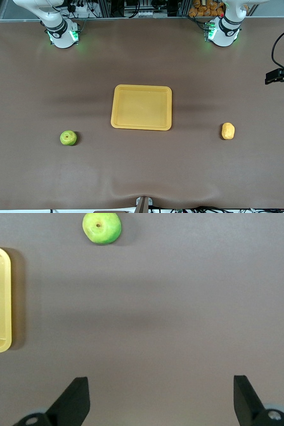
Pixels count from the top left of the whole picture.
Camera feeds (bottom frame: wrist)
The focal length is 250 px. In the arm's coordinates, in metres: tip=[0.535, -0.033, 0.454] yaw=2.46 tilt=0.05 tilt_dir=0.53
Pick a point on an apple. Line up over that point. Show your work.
Apple: pixel (101, 226)
Going straight down, the gripper lands at: (174, 286)
Gap right in the picture ≈ -0.155 m
Gap up in the picture ≈ 0.141 m
Picture right, in the arm's axes = (cos(yaw), sin(yaw)) = (cos(2.46), sin(2.46)) = (-0.777, 0.630)
Picture up, in the arm's axes = (-sin(yaw), cos(yaw)) = (-0.630, -0.777)
Move = gap right × picture right + gap up × picture up = -0.155 × (-0.777, 0.630) + 0.141 × (-0.630, -0.777) = (0.032, -0.207) m
New position = tip + move = (0.535, -0.033) + (0.032, -0.207) = (0.567, -0.240) m
Distance to move = √(0.032² + (-0.207)²) = 0.209 m
Already lined up (within 0.02 m)? 0.209 ≥ 0.02, so no
